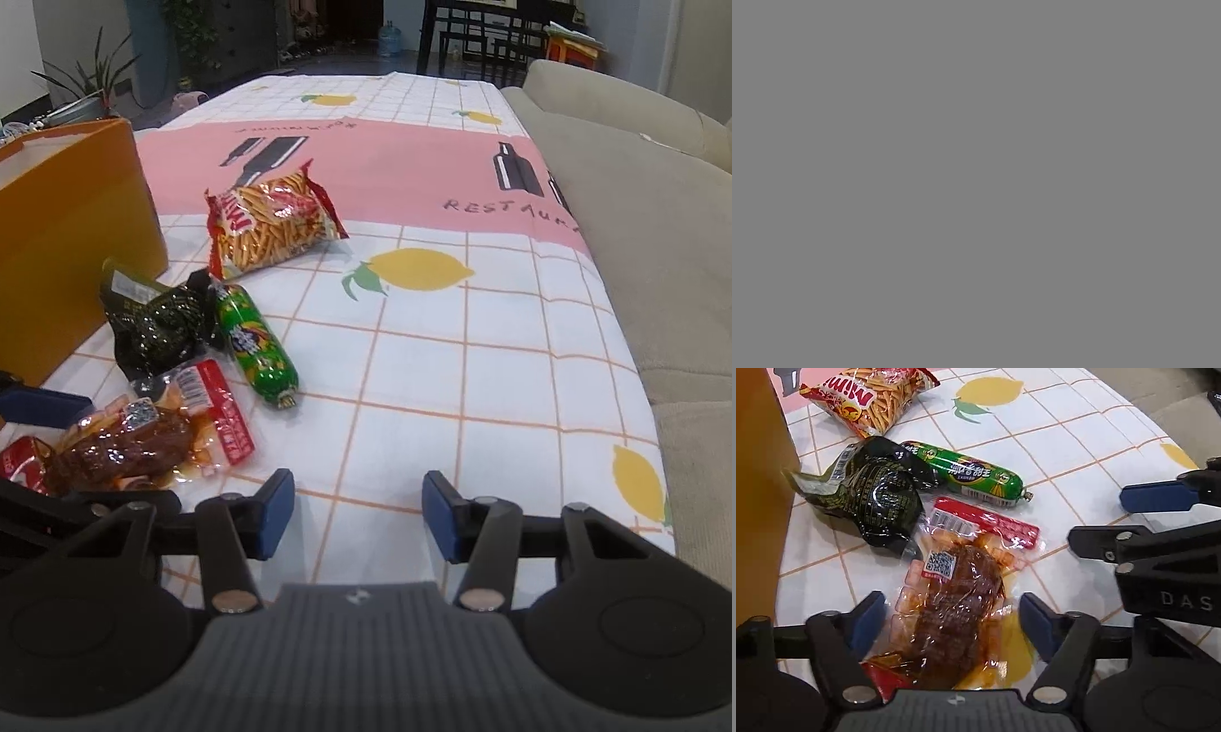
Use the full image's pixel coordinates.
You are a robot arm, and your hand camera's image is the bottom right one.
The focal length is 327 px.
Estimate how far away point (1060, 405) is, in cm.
23.7
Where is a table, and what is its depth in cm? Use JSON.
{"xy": [1063, 407], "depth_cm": 23.5}
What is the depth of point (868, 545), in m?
0.16
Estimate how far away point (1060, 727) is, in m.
0.05
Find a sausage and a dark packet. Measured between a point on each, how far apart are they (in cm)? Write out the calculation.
Sausage: pixel (972, 476), depth ≈ 16.9 cm
Dark packet: pixel (872, 494), depth ≈ 15.1 cm
Offset across the image ≈ 4.9 cm
Depth offset = 16.9 − 15.1 = 1.8 cm
Straight-line distance = √(offset across the image² + depth offset²) = √(4.9² + 1.8²) = 5.2 cm
